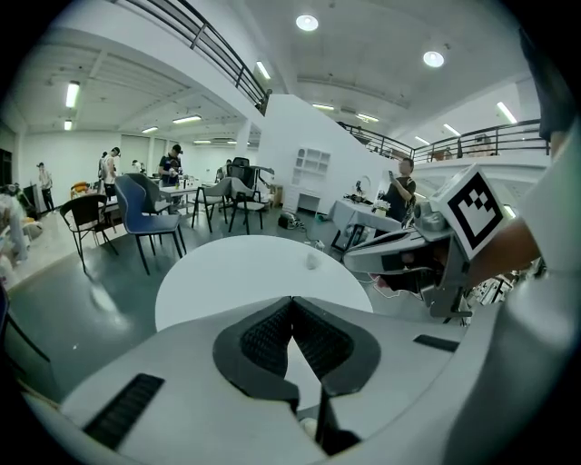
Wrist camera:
Say the depth of the spot at pixel [192, 299]. In feet, please. Return JSON.
Answer:
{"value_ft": 0.7}
Using depth, how far is the spot at pixel [175, 194] from the hall at [173, 163] (feet)? Return JSON.
Answer:
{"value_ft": 3.1}
Report the depth value at the spot at pixel [335, 168]. In feet, please. Return JSON.
Answer:
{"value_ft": 12.5}
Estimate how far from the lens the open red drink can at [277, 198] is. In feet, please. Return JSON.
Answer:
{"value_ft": null}
